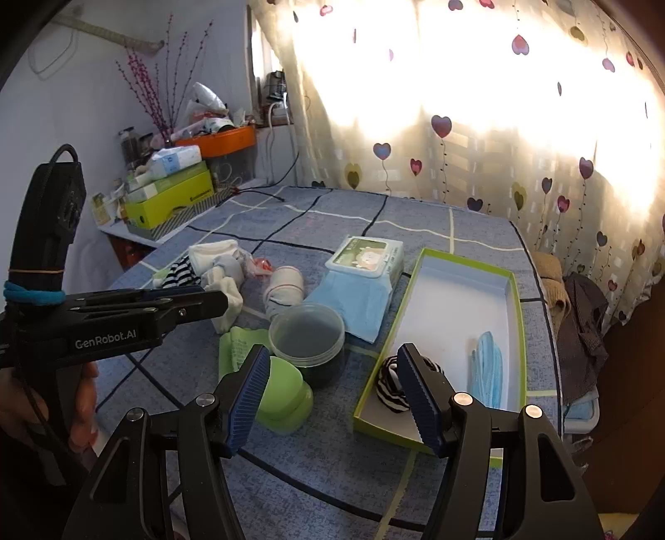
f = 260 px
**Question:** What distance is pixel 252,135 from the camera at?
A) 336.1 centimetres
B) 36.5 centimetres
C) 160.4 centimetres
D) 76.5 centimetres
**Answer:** D

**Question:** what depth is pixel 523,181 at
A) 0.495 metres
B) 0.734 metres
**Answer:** A

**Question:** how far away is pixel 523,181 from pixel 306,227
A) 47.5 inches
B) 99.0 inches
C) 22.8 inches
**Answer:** C

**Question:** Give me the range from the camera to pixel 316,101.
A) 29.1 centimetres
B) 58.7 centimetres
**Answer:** B

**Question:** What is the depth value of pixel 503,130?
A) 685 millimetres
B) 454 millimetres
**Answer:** B

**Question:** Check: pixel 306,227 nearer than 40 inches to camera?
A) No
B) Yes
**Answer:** B

